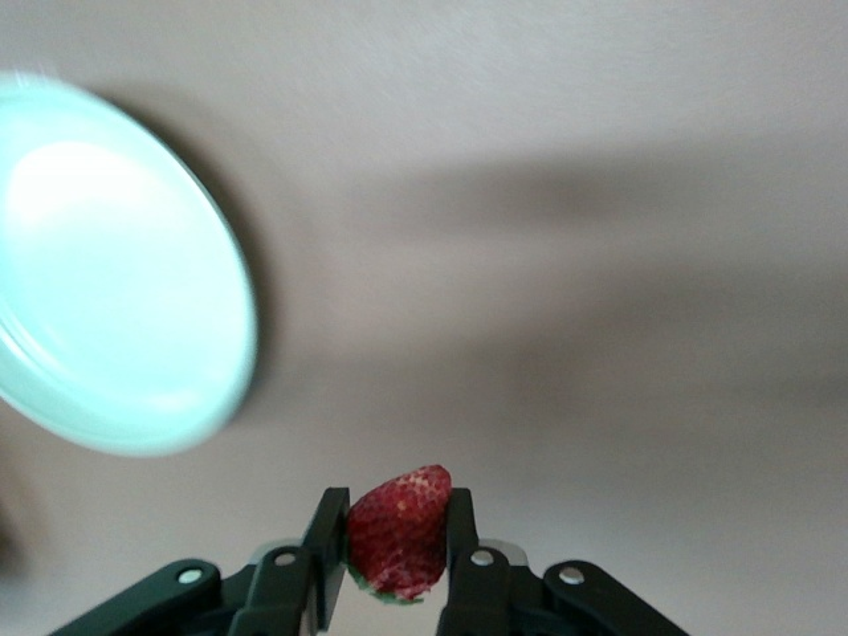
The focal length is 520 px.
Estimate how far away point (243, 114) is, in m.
0.237
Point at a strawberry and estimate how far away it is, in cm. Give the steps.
Pixel: (395, 524)
Edge pixels: (392, 600), (401, 474)
Size in pixels = √((401 − 392)² + (600 − 474)²) = 126 px
True size ≈ 3.3 cm
Depth = focal length × true size ÷ size in pixels = 520 × 3.3 ÷ 126 = 13.6 cm
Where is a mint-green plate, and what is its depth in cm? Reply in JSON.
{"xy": [127, 314], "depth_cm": 28.5}
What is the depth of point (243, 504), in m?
0.331
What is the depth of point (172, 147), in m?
0.249
